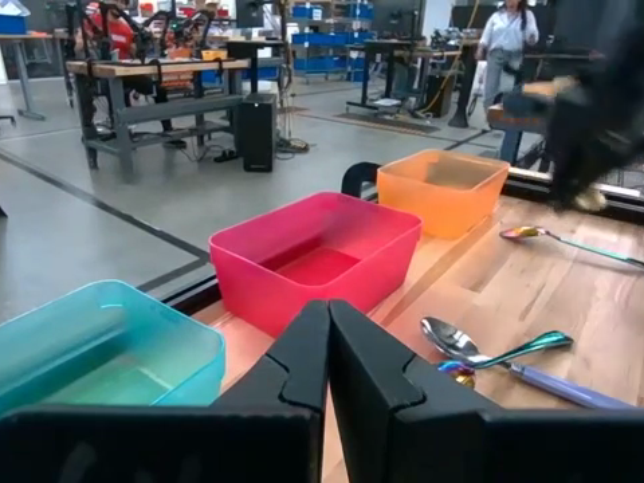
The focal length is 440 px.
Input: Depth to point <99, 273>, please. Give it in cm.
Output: 215.0
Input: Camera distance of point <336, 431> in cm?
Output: 27.8
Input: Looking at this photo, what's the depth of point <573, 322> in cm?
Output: 40.5
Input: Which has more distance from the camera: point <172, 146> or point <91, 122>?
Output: point <172, 146>
